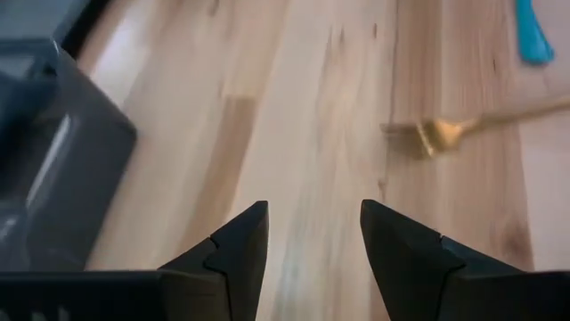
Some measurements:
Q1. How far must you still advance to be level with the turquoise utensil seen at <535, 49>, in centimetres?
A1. About 11.4 centimetres.

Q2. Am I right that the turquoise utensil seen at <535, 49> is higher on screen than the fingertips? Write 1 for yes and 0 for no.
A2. 1.

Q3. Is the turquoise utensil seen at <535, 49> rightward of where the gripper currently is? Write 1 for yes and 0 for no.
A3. 1

